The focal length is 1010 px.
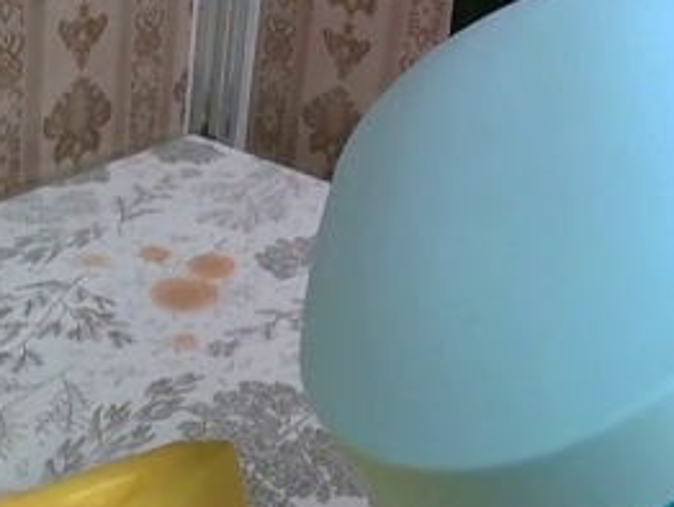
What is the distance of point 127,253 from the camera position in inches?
27.39

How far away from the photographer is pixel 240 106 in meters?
0.934

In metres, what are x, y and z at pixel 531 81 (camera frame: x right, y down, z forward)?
(0.016, -0.015, 0.084)

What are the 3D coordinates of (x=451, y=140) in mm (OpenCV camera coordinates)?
(10, -10, 86)

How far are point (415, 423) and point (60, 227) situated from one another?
0.673 m

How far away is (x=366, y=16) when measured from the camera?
84.3 cm

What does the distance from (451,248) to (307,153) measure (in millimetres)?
852

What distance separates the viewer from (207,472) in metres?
0.091

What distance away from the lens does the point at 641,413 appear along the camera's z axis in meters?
0.064

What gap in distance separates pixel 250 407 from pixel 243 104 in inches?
17.05

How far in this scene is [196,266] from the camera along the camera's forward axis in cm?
69.0

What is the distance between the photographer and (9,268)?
0.664m

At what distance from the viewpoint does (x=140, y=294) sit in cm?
65.0

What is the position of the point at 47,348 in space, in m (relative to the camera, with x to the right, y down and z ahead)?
(-0.153, 0.049, 0.591)

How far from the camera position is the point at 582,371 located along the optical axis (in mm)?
67

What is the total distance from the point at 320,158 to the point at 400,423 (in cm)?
85.2

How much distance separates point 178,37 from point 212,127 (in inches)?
3.51
